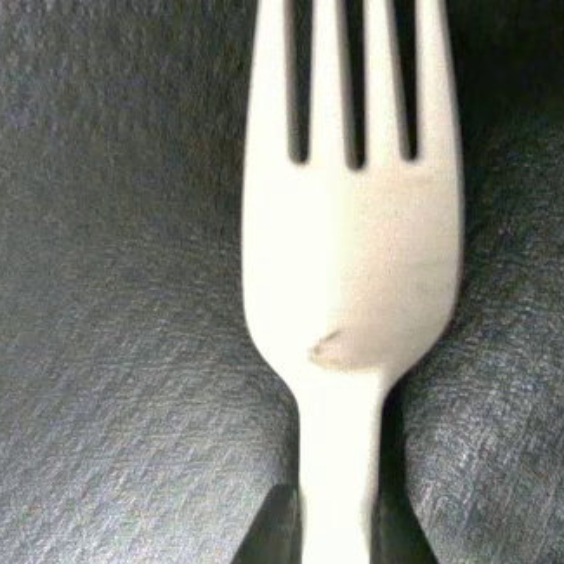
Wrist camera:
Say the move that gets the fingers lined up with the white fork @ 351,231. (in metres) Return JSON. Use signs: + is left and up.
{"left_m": -0.004, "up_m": 0.051}

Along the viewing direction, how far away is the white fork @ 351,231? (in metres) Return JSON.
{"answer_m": 0.071}

